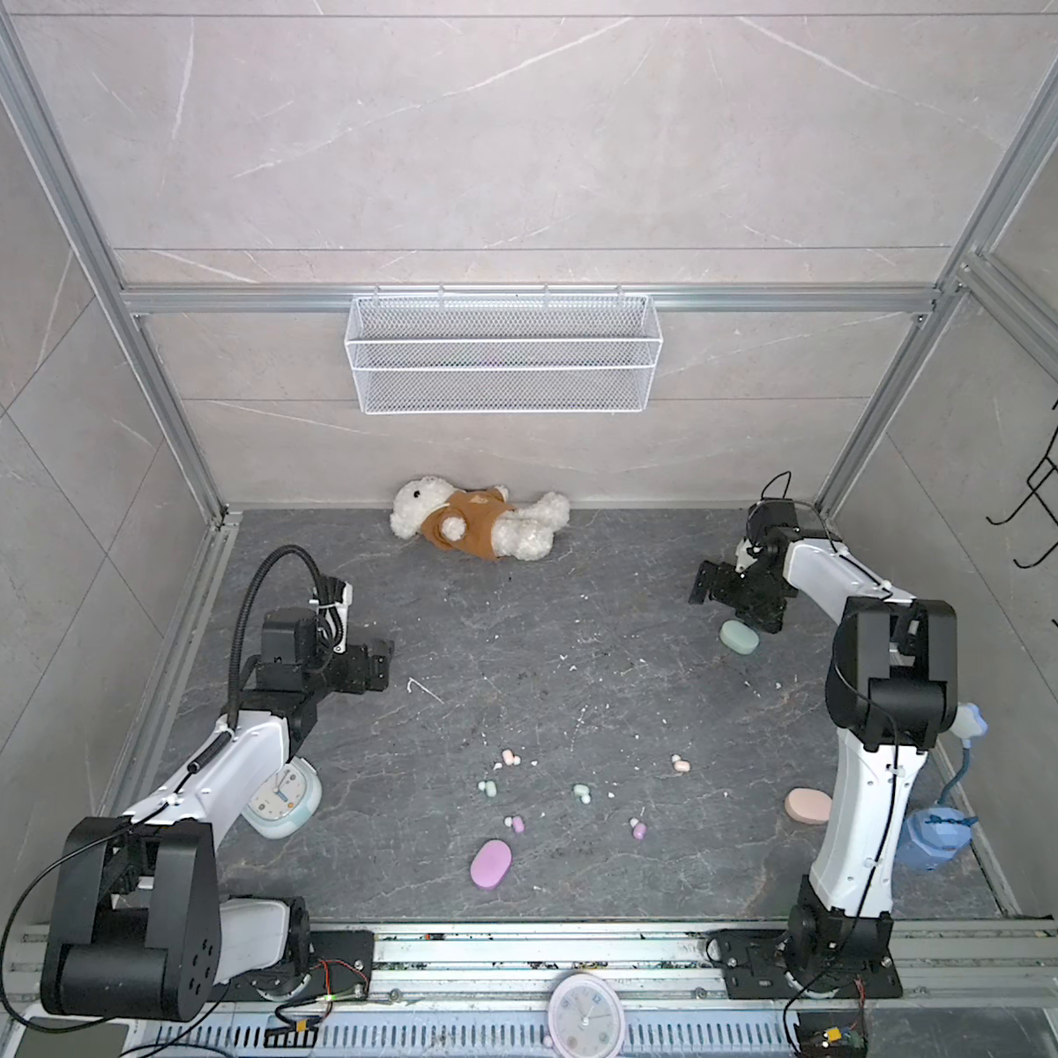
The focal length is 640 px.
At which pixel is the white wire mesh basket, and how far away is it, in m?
(504, 361), 0.959 m
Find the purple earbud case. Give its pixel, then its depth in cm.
(492, 861), 80.8 cm
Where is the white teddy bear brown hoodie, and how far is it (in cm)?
(482, 519), 109.2 cm
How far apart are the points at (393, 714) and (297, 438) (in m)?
0.530
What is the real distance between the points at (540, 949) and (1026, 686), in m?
0.699
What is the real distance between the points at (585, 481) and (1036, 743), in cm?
76.2
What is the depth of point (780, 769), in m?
0.906
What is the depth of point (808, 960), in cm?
67.8
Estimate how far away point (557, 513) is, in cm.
114.3
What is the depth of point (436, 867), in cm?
82.5
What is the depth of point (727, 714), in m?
0.965
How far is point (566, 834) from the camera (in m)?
0.850
